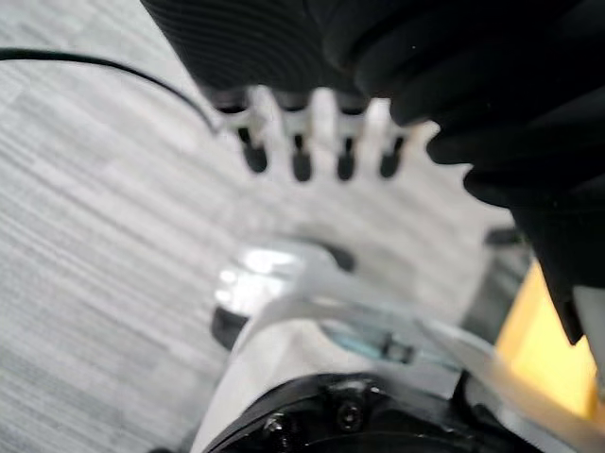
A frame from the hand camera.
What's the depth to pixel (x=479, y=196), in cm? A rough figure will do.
Around 7cm.
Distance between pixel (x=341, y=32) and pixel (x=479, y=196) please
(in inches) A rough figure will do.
Around 2in.
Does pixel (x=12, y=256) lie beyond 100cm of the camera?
No.
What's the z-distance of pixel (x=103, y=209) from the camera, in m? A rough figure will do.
Around 0.47m.
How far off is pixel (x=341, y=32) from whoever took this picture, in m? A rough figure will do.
Around 0.06m.
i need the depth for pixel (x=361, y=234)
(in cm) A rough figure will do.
Around 56cm.
